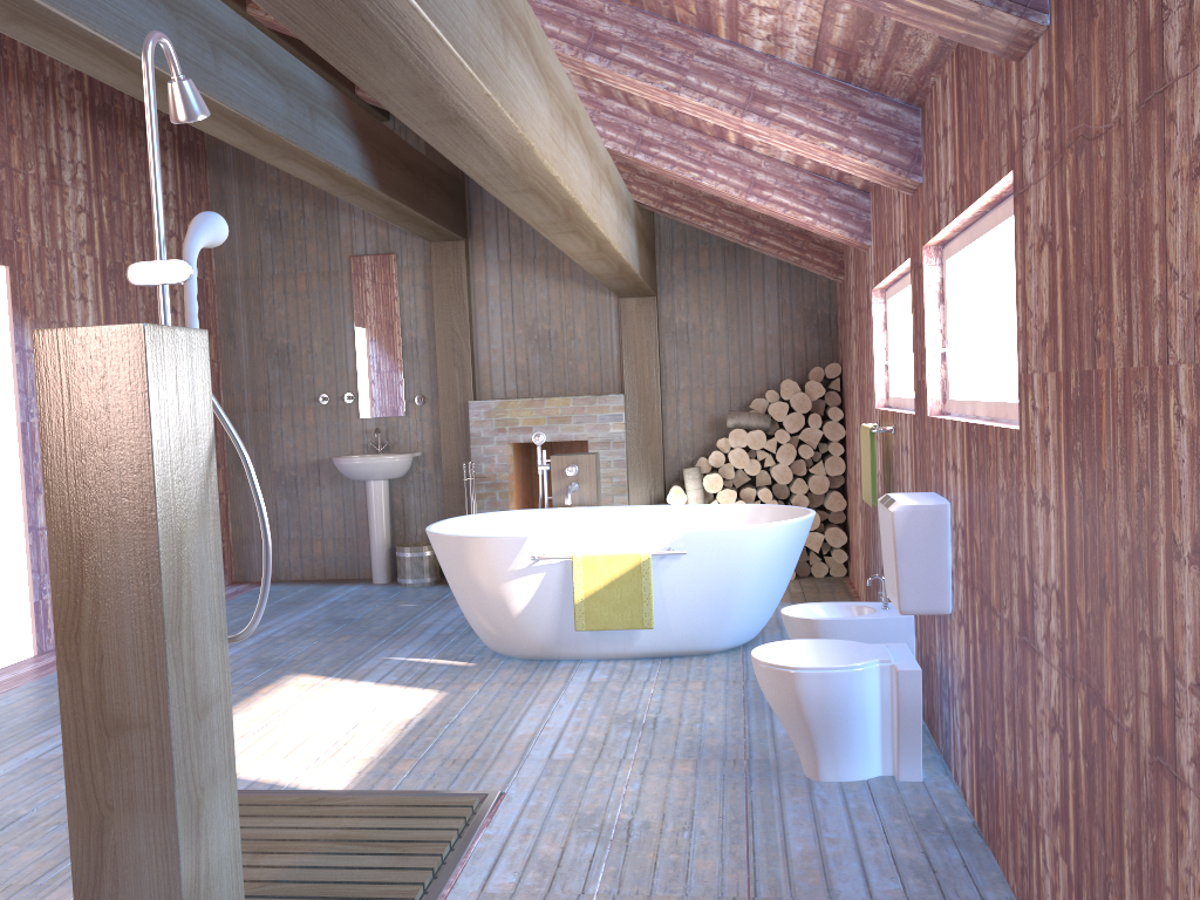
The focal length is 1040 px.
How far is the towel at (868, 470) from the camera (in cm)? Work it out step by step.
Edge pixels: (868, 423), (870, 505)
Real span ≈ 37.8 cm
Span in the image = √((870 - 868)² + (505 - 423)²) = 82 px
Distance from the camera = focal length × real span / span in the image = 1040 × 37.8 / 82 = 479.4 cm
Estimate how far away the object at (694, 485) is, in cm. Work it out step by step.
Edge pixels: (691, 467), (697, 504)
Real span ≈ 25.4 cm
Span in the image = √((697 - 691)² + (504 - 467)²) = 37 px
Distance from the camera = focal length × real span / span in the image = 1040 × 25.4 / 37 = 713.9 cm
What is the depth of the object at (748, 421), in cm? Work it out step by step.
Edge pixels: (726, 419), (776, 423)
Real span ≈ 33.7 cm
Span in the image = √((776 - 726)² + (423 - 419)²) = 50 px
Distance from the camera = focal length × real span / span in the image = 1040 × 33.7 / 50 = 701.0 cm
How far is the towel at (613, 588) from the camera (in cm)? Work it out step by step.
Edge pixels: (573, 592), (652, 592)
Real span ≈ 36.9 cm
Span in the image = 652 - 573 = 79 px
Distance from the camera = focal length × real span / span in the image = 1040 × 36.9 / 79 = 485.8 cm
